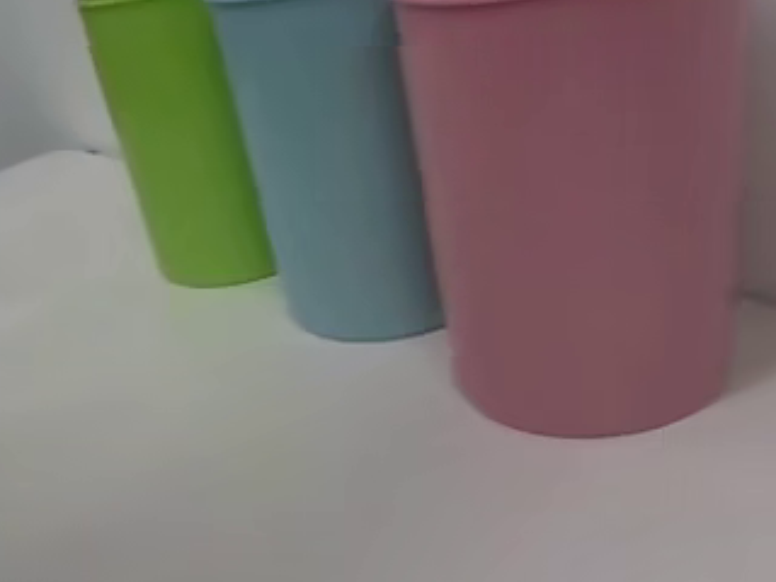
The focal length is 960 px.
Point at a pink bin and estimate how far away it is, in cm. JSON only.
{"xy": [580, 139], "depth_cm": 40.4}
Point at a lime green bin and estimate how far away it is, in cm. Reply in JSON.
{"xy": [161, 69], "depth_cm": 65.5}
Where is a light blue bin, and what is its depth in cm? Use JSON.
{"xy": [314, 78], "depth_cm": 53.1}
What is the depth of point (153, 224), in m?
0.747
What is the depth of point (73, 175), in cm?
110.7
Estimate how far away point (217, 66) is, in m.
0.652
